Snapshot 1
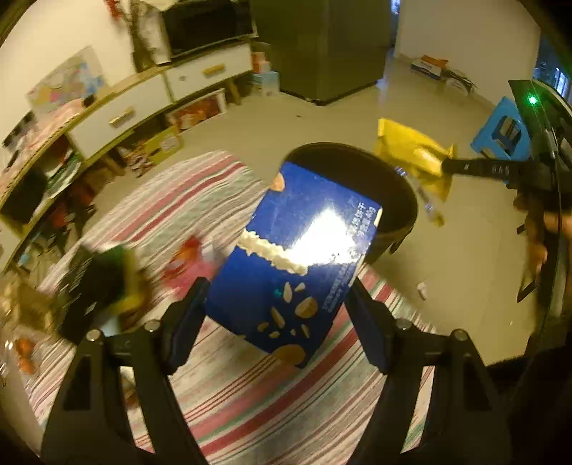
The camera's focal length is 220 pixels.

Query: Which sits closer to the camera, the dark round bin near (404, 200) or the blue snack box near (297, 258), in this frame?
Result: blue snack box
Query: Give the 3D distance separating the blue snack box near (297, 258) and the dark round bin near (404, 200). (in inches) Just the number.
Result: 14.3
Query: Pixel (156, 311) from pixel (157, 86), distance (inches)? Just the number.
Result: 35.5
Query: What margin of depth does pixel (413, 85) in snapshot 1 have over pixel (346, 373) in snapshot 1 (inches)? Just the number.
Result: 47.9
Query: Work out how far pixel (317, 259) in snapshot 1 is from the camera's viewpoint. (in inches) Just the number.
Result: 3.8
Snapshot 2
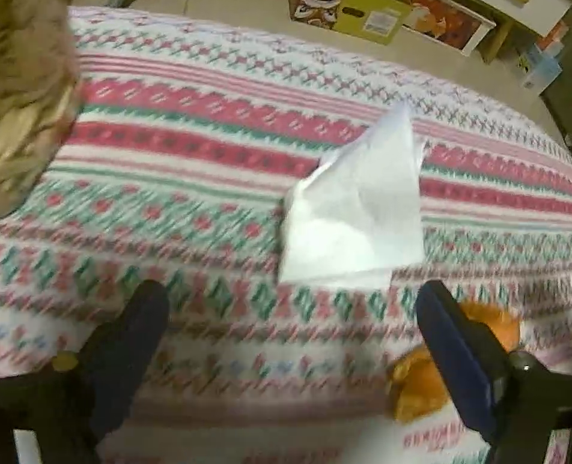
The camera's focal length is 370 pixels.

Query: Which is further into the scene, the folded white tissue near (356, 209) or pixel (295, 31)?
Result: pixel (295, 31)
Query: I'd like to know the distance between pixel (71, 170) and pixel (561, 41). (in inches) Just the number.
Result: 56.1
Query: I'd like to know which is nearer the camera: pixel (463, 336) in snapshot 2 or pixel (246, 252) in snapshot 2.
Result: pixel (463, 336) in snapshot 2
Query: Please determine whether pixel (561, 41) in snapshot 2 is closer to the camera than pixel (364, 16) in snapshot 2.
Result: No
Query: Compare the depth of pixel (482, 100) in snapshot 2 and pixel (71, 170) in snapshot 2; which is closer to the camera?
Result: pixel (71, 170) in snapshot 2
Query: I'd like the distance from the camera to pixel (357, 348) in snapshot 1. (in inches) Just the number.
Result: 7.9
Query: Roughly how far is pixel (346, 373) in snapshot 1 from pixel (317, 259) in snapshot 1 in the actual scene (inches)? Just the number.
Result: 7.0
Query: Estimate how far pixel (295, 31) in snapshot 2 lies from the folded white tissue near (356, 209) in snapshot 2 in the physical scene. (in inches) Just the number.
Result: 28.9
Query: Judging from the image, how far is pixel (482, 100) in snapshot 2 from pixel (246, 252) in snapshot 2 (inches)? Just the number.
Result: 9.6
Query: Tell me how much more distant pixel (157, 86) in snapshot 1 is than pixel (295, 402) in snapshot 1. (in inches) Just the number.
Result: 20.4
